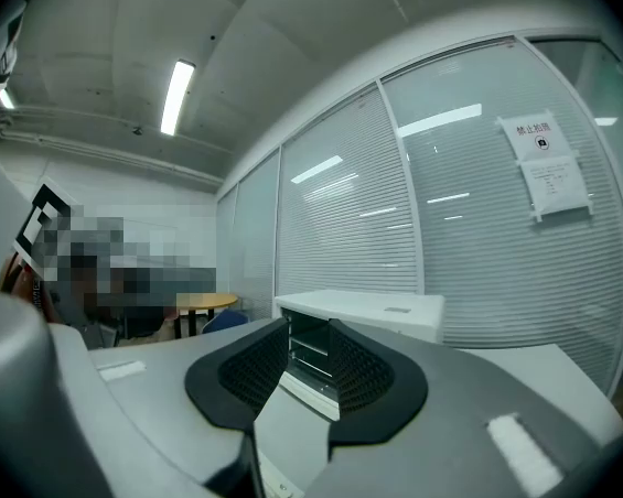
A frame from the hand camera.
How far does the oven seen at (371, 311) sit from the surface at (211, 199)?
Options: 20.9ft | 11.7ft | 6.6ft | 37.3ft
11.7ft
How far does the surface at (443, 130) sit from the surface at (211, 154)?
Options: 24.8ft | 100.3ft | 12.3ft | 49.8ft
12.3ft
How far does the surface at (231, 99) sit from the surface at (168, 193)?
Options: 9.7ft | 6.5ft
6.5ft
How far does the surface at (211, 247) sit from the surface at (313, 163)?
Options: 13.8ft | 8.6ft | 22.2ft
8.6ft
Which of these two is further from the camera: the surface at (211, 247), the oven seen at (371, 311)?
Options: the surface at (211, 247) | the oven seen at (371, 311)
the surface at (211, 247)
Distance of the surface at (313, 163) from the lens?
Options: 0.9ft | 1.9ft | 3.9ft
3.9ft
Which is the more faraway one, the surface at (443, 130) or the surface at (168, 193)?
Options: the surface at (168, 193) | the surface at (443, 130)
the surface at (168, 193)
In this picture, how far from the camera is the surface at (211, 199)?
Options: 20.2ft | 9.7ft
9.7ft
